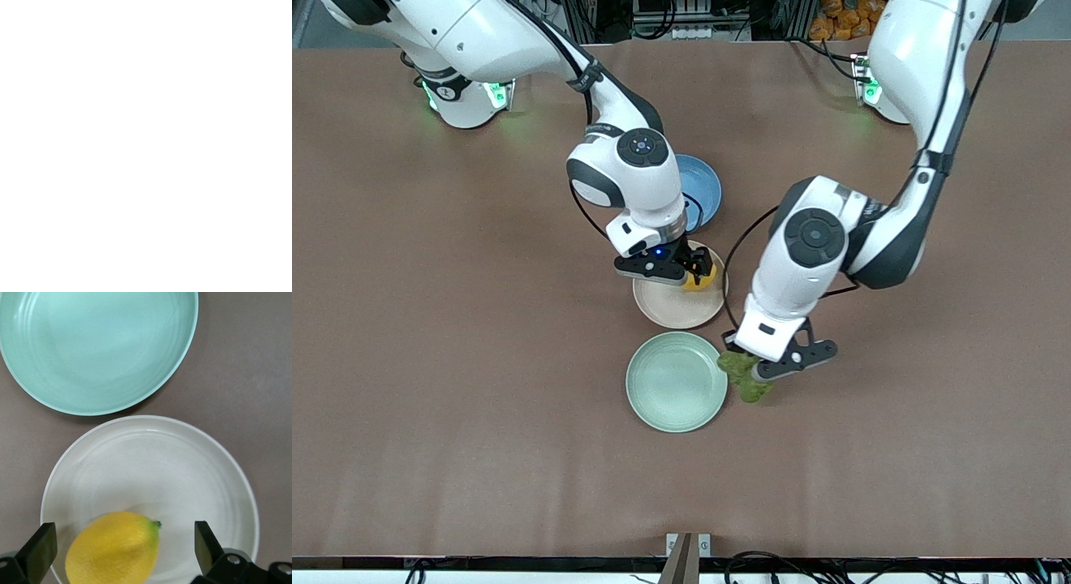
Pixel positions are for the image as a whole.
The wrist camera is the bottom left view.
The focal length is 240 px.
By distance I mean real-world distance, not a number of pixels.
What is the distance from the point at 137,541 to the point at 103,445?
0.093 meters

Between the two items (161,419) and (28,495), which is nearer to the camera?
(161,419)

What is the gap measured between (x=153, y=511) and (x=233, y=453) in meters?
0.094

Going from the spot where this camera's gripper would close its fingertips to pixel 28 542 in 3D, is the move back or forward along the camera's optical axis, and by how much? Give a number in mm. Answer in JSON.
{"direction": "back", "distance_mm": 43}

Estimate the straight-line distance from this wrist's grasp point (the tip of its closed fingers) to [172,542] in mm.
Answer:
79

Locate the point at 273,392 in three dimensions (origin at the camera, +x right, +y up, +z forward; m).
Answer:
(0.120, 0.043, 0.223)

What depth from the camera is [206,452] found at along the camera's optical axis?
0.214 m

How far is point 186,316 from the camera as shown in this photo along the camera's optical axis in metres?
0.222

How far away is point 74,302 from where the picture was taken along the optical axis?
0.249 meters

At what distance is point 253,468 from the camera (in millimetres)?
222

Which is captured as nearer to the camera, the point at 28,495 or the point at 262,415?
the point at 262,415

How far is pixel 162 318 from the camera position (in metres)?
0.235

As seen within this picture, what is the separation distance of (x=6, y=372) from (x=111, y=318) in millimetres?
132

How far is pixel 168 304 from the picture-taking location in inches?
9.16

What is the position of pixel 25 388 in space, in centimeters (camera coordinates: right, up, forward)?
(-11.7, 4.8, 22.4)

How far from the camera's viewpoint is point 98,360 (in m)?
0.242

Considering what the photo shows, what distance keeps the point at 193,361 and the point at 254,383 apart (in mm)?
62

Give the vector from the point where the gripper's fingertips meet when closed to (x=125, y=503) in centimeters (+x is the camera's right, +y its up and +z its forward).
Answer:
(-0.6, -0.3, 6.6)

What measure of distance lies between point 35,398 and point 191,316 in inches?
6.46

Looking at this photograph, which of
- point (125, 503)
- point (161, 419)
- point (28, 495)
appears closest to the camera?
point (161, 419)

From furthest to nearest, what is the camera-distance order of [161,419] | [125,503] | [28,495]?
[28,495], [125,503], [161,419]

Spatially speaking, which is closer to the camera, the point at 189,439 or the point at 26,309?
the point at 189,439

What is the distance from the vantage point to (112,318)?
24.3 cm

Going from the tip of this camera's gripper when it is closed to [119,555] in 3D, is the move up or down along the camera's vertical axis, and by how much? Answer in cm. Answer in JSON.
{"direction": "down", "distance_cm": 2.7}

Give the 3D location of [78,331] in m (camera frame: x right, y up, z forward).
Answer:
(-0.071, 0.113, 0.247)

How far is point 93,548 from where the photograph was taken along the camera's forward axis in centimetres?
17.7

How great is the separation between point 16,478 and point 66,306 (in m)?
0.194
